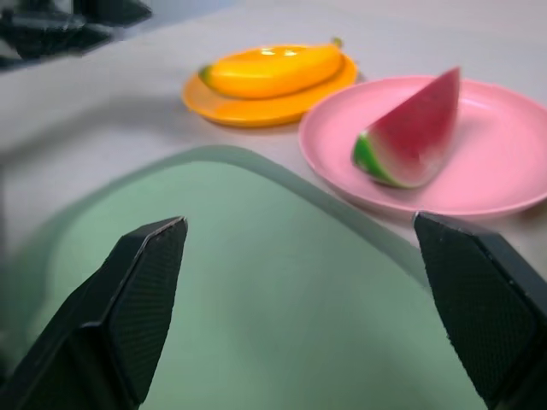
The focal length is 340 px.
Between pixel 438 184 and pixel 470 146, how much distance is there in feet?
0.182

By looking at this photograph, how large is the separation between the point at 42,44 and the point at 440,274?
0.303m

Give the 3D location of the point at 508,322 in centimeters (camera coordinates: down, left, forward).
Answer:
(2.3, -4.6, 6.4)

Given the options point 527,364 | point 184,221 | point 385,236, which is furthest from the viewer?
point 385,236

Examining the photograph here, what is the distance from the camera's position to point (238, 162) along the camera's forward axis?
0.290 meters

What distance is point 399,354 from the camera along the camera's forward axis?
0.153 m

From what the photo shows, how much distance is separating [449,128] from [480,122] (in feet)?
0.161

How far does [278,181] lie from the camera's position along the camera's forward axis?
0.865ft

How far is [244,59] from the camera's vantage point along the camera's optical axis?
17.49 inches

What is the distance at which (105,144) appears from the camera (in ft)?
1.155

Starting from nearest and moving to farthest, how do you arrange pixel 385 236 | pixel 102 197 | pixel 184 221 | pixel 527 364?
pixel 527 364, pixel 184 221, pixel 385 236, pixel 102 197

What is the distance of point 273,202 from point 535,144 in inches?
7.70

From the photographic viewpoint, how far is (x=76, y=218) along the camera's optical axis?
0.861 ft

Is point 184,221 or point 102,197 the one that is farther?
point 102,197

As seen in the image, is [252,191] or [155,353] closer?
[155,353]

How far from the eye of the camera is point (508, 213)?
0.621 ft

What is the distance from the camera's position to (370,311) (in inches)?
6.89

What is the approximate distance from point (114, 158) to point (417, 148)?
27.2 cm

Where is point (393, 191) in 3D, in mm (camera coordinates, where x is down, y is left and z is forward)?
(-9, -87, 235)

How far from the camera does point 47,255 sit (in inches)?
9.37

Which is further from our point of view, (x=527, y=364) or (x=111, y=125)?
(x=111, y=125)

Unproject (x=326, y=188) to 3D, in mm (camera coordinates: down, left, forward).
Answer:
(-12, -42, 251)

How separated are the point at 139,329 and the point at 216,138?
0.910ft
